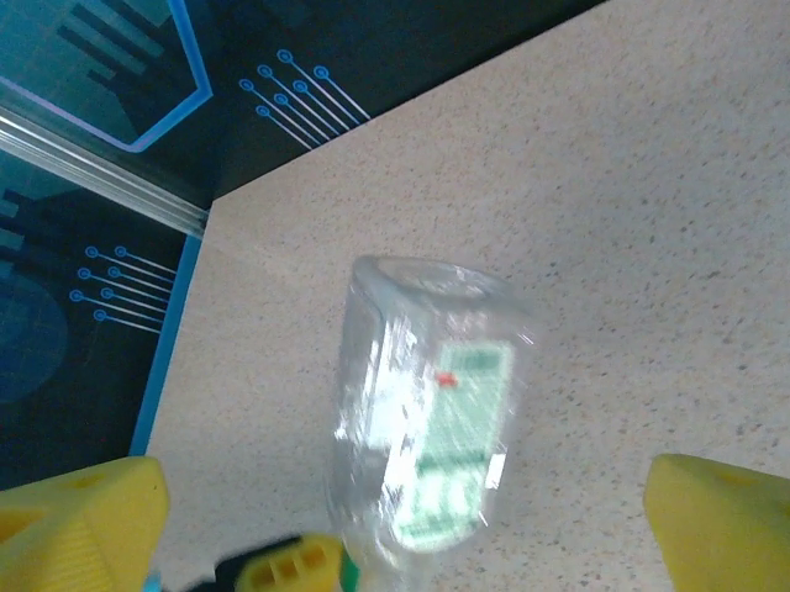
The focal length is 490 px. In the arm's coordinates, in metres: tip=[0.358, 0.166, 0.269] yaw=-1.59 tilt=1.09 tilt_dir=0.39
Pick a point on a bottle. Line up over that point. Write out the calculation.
Bottle: pixel (426, 426)
Where the gripper would land: (683, 528)
Gap right in the picture ≈ -0.025 m
Gap up in the picture ≈ 0.024 m
Picture right, in the arm's axes = (cos(yaw), sin(yaw)) = (cos(-1.59), sin(-1.59)) = (-0.019, -1.000)
Picture up, in the arm's axes = (-sin(yaw), cos(yaw)) = (1.000, -0.019)
Move = gap right × picture right + gap up × picture up = -0.025 × (-0.019, -1.000) + 0.024 × (1.000, -0.019) = (0.024, 0.025) m
Target = tip + move = (0.358, 0.166) + (0.024, 0.025) = (0.382, 0.191) m
Length of the move = √(0.024² + 0.025²) = 0.035 m
Already lined up (within 0.02 m)? 0.035 ≥ 0.02, so no
